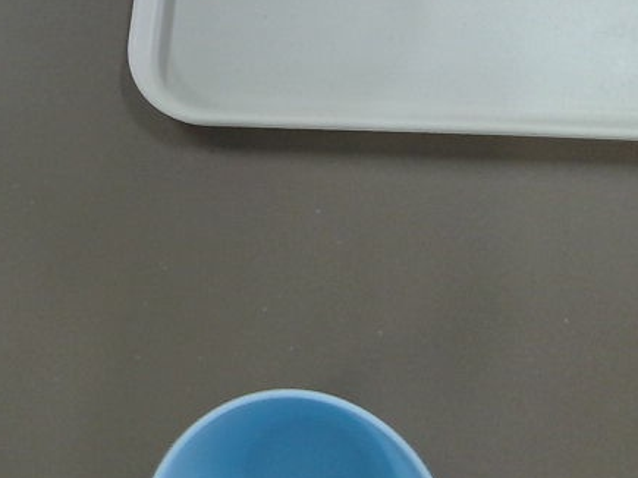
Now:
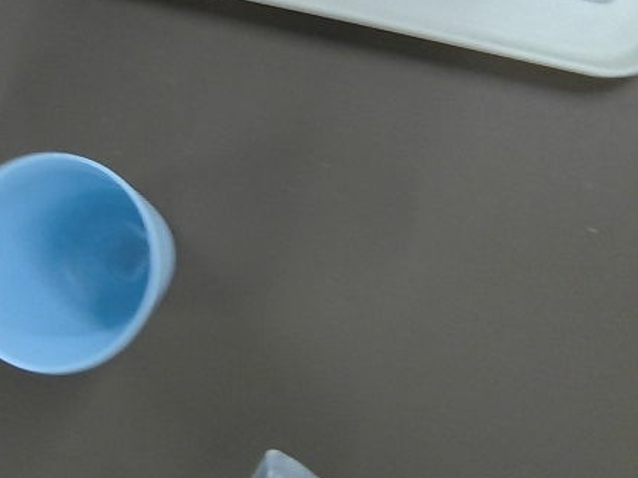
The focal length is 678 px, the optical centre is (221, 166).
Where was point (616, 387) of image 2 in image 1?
out of view
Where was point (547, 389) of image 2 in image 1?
out of view
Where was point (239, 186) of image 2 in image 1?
[461, 371]
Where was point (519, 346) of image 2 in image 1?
out of view
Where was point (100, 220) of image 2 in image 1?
[290, 447]
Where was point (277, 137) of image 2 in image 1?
[495, 297]
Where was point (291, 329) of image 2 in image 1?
out of view
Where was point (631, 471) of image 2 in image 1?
out of view
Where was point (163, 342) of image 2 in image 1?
out of view
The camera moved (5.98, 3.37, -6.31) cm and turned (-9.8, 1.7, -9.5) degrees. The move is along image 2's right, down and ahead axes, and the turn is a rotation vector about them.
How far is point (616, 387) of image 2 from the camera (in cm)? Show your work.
Same point in image 1: out of view, so can't triangulate
Depth by eye ≈ 28.9 cm
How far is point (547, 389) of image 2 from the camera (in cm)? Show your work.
Same point in image 1: out of view, so can't triangulate
Depth by eye ≈ 29.2 cm
